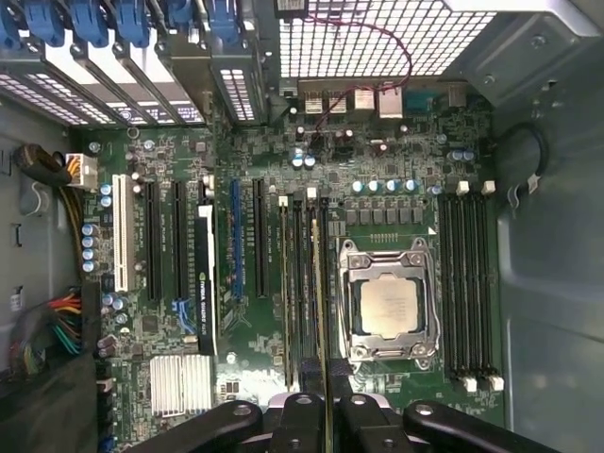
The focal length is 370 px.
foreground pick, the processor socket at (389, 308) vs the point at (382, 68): the point at (382, 68)
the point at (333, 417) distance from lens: 4.8 inches
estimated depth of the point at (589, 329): 8.3 inches
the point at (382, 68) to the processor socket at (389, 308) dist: 6.7 inches
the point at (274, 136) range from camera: 11.5 inches
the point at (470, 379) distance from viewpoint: 10.8 inches
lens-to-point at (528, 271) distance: 10.4 inches
